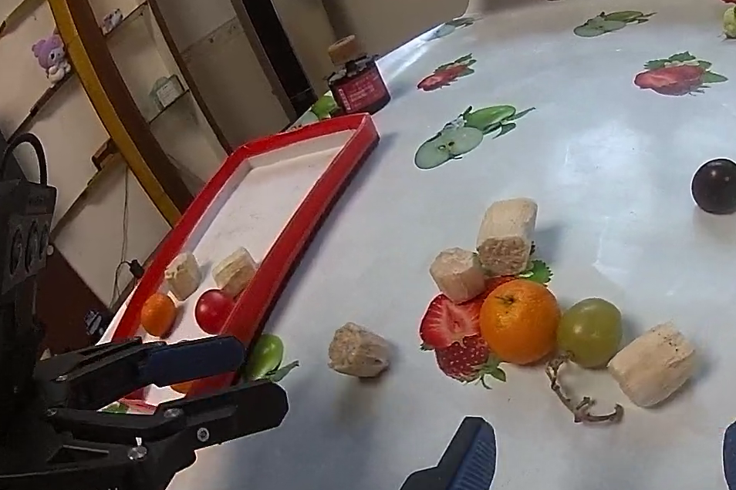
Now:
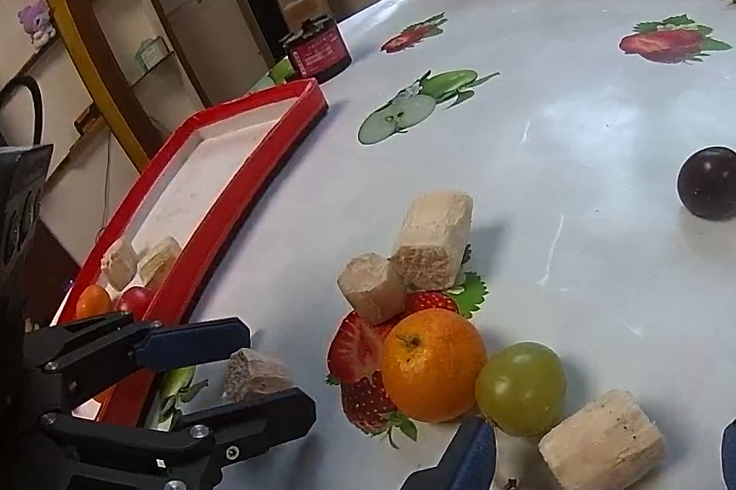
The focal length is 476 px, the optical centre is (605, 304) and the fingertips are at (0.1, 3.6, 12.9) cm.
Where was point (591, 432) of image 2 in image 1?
[647, 347]
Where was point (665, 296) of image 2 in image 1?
[688, 268]
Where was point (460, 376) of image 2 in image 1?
[545, 324]
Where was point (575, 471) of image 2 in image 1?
[638, 375]
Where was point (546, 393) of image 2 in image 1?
[609, 333]
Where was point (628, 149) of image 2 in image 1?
[651, 166]
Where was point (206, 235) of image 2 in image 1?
[286, 243]
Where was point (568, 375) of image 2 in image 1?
[623, 323]
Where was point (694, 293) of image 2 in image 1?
[710, 265]
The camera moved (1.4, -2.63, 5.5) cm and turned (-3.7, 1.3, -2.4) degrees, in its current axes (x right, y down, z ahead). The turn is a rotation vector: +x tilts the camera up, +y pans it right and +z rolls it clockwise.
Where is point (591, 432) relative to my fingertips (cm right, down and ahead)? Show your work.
In image 1: (647, 347)
Lens distortion: small
Without the rotation = (647, 347) rotated by (3.7, -1.3, 2.4) degrees = (635, 318)
Disparity in y = 318 - 432 = -114 px
Pixels from centre = 318 - 304 = 14 px
Depth = (focal length · move down - pixels from centre · move ahead) / disparity = (476 · (-2.63) - 14 · 5.5) / (-114) = (-1251.88 - 77) / (-114) = -1328.88 / (-114) = 11.7 cm
Right of the camera = (x - centre x) · depth / focal length = (591 - 605) · 11.7 / 476 = -0.3 cm
Down from the camera = (y - centre y) · depth / focal length = (432 - 304) · 11.7 / 476 = 3.1 cm
Offset = (right, down, depth) - fingertips = (-0.3, 3.1, 11.7) - (0.1, 3.6, 12.9) = (-0.4, -0.5, -1.2) cm
If I closed now, would that point be between the fingertips? yes
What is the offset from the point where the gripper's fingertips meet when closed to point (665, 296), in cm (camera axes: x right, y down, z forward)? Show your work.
In image 1: (688, 268)
Lens distortion: small
Without the rotation = (688, 268) rotated by (3.7, -1.3, 2.4) degrees = (680, 240)
Disparity in y = 240 - 296 = -56 px
Pixels from centre = 240 - 304 = -64 px
Depth = (focal length · move down - pixels from centre · move ahead) / disparity = (476 · (-2.63) - (-64) · 5.5) / (-56) = (-1251.88 - (-352)) / (-56) = -899.88 / (-56) = 16.1 cm
Right of the camera = (x - centre x) · depth / focal length = (665 - 605) · 16.1 / 476 = 2.0 cm
Down from the camera = (y - centre y) · depth / focal length = (296 - 304) · 16.1 / 476 = -0.3 cm
Offset = (right, down, depth) - fingertips = (2.0, -0.3, 16.1) - (0.1, 3.6, 12.9) = (1.9, -3.9, 3.2) cm
If I closed now, would that point be between the fingertips? no
